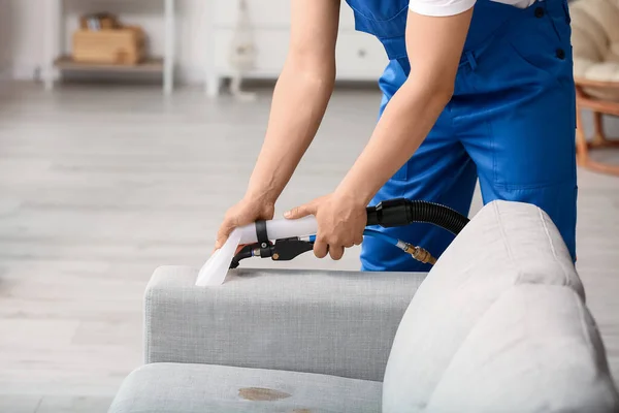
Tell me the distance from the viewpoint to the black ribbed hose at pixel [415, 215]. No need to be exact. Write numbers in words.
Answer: Two hundred seven centimetres
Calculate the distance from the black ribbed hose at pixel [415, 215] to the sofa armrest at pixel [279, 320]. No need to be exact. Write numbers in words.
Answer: Twenty-five centimetres
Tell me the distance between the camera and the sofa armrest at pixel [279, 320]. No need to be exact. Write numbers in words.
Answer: Two hundred three centimetres
